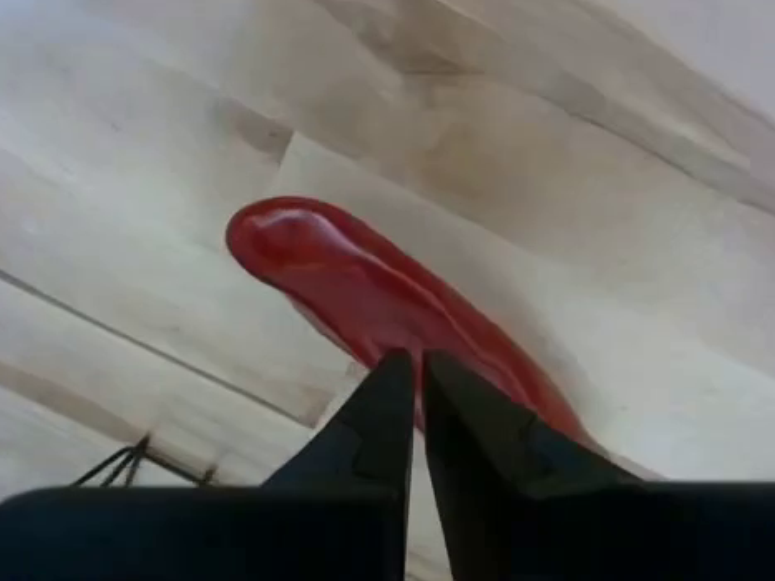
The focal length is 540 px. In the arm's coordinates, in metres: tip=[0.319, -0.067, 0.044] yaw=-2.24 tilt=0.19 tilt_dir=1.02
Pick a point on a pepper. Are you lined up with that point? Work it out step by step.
Pepper: pixel (344, 281)
Where the gripper would land: (438, 313)
Error right in the image ≈ -0.023 m
Error up in the image ≈ 0.008 m
Image right, in the arm's axes = (cos(yaw), sin(yaw)) = (cos(-2.24), sin(-2.24)) = (-0.620, -0.784)
Image up, in the arm's axes = (-sin(yaw), cos(yaw)) = (0.784, -0.620)
Move = error right × image right + error up × image up = -0.023 × (-0.620, -0.784) + 0.008 × (0.784, -0.620) = (0.021, 0.013) m
Target = tip + move = (0.319, -0.067) + (0.021, 0.013) = (0.340, -0.054) m
Distance to move = √(0.021² + 0.013²) = 0.025 m
Lined up (within 0.02 m)? 0.025 ≥ 0.02, so no
